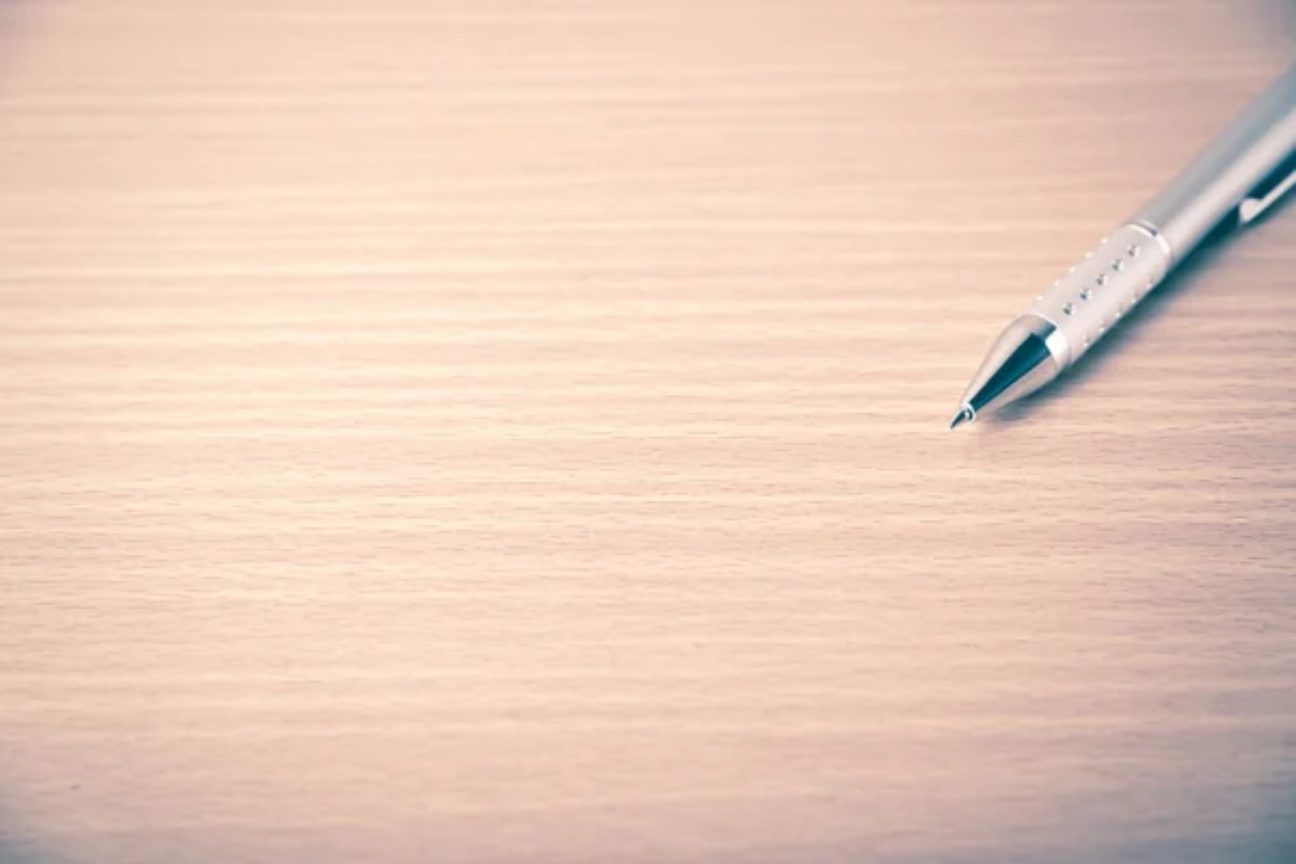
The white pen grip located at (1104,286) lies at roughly 0.378 m from the camera.
